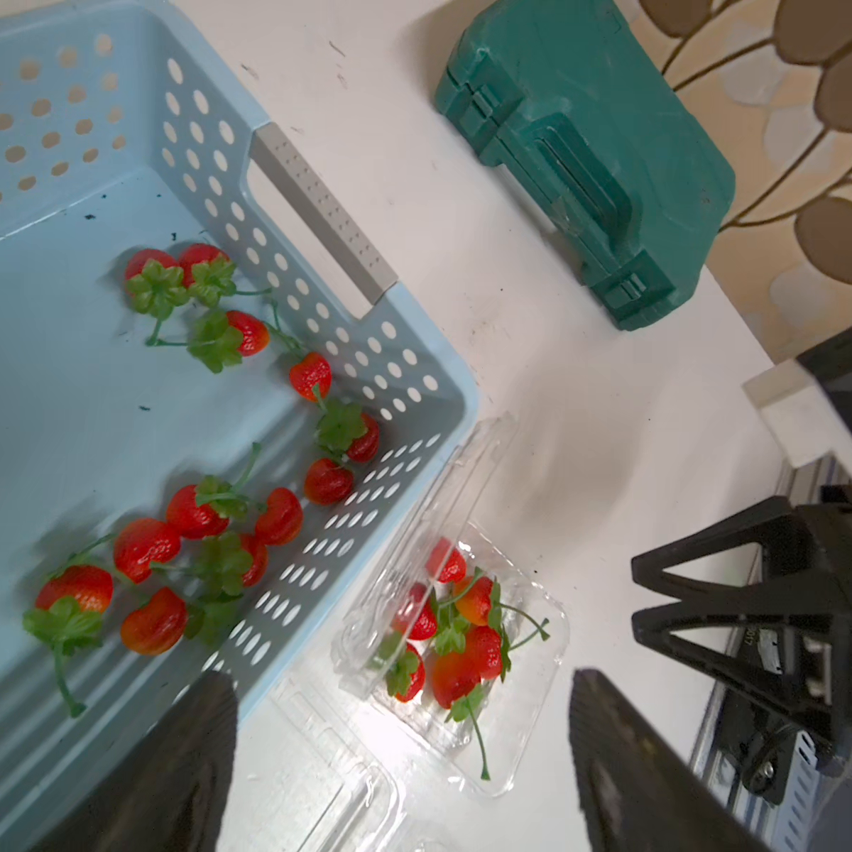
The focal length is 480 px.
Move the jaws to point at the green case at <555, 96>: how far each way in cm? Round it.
11 centimeters right, then 13 centimeters up
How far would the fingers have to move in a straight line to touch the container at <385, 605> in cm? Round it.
about 17 centimeters
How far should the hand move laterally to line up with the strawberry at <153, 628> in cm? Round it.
10 centimeters left
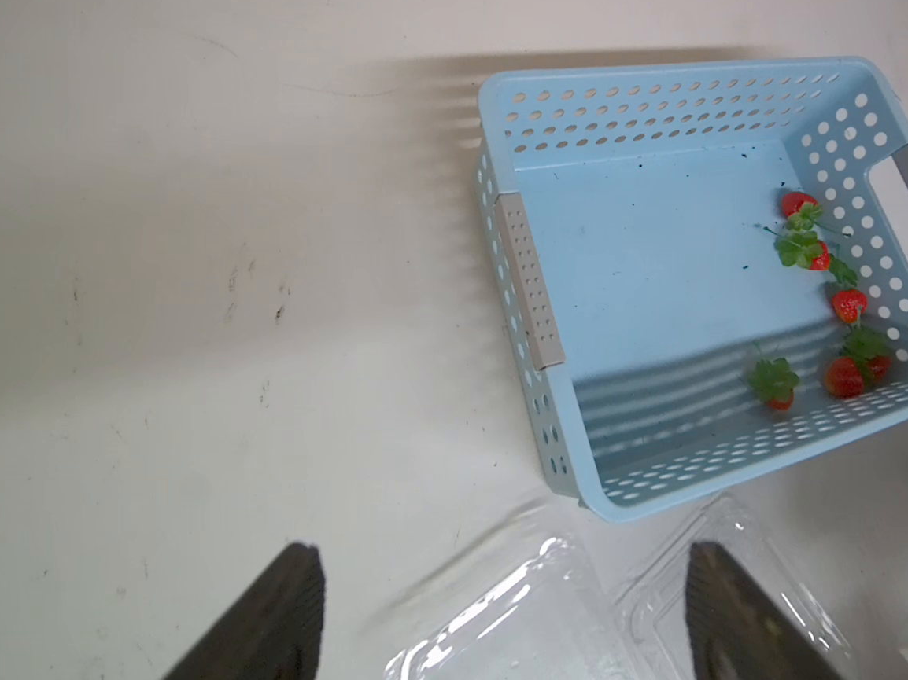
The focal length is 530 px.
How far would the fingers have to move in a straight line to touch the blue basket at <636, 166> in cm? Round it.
about 33 centimeters
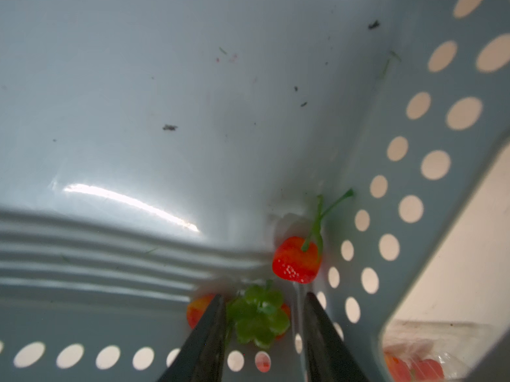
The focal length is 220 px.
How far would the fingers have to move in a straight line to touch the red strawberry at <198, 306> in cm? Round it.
about 4 centimeters
